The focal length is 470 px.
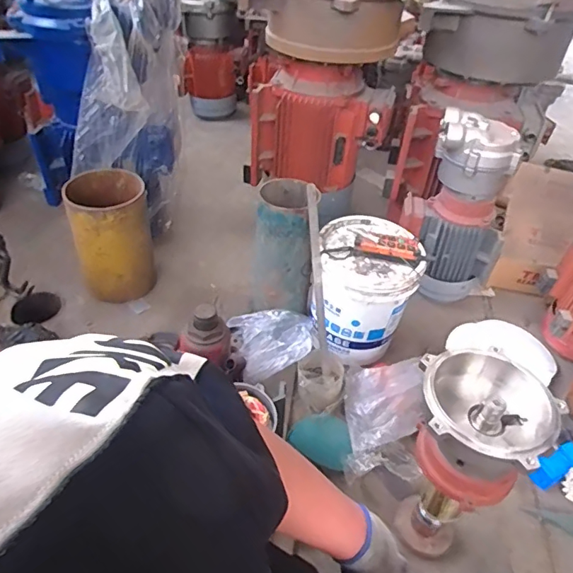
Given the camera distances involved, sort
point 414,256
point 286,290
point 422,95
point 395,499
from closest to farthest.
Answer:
point 395,499 → point 414,256 → point 286,290 → point 422,95

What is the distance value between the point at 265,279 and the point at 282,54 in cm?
67.5

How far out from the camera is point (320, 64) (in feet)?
4.559

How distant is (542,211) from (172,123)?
1.202 m

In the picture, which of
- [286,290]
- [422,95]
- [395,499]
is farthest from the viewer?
[422,95]

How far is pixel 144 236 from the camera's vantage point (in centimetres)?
136.9

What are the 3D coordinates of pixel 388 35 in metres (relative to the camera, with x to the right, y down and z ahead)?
(0.288, -0.709, 1.335)

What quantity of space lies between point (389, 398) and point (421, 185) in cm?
77.2

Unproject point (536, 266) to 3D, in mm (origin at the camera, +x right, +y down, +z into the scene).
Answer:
(800, -65, 1516)

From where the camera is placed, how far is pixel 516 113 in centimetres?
143.6

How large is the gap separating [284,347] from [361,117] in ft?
2.599

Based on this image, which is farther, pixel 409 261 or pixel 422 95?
pixel 422 95

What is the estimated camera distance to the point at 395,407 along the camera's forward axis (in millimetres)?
1139

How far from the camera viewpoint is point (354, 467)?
3.485ft

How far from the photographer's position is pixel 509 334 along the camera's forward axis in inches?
55.74

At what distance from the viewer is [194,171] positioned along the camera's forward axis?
6.383 ft

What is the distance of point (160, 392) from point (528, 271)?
1.560 m

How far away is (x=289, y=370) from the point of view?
1.203m

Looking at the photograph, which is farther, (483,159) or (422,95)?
(422,95)

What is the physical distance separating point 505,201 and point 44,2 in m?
1.426

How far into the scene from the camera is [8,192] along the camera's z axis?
5.735 ft

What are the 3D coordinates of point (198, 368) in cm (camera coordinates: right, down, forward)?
(-6.6, 6.2, 35.4)

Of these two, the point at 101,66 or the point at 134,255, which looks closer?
the point at 101,66
